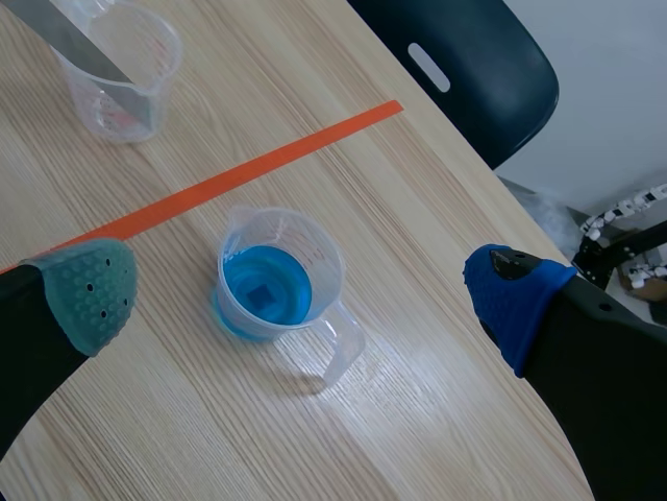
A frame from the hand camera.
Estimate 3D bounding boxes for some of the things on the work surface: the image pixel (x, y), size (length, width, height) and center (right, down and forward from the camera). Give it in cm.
clear plastic measuring cup: [280, 271], [17.4, 9.6, 8.6], [-4.2, 3.6, 33.4] cm

